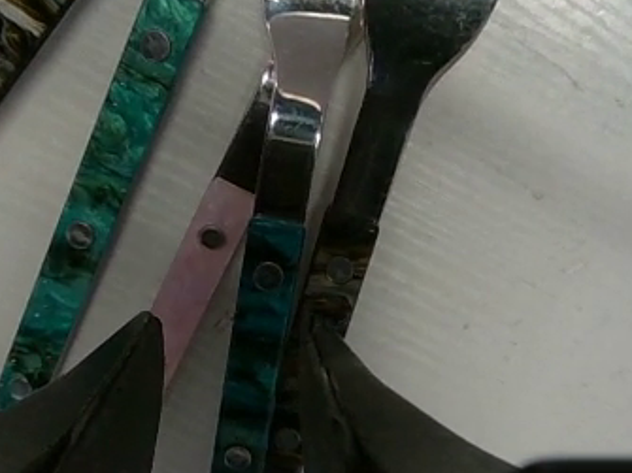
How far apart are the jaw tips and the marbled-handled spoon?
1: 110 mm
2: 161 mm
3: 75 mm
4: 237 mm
3
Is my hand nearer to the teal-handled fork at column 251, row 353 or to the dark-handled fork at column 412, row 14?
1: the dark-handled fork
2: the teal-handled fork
2
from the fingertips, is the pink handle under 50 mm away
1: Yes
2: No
1
